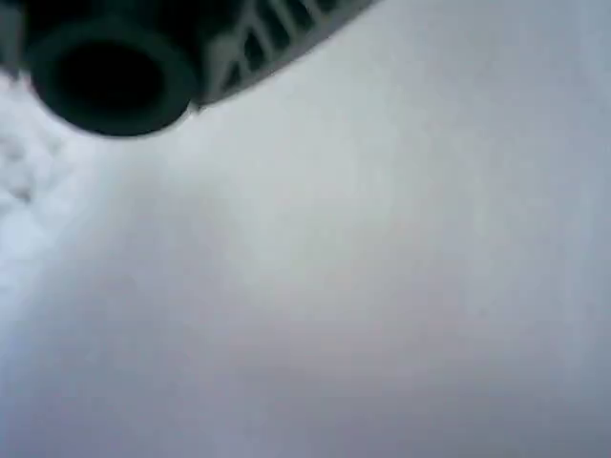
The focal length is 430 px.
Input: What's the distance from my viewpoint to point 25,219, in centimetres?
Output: roughly 18.1 cm
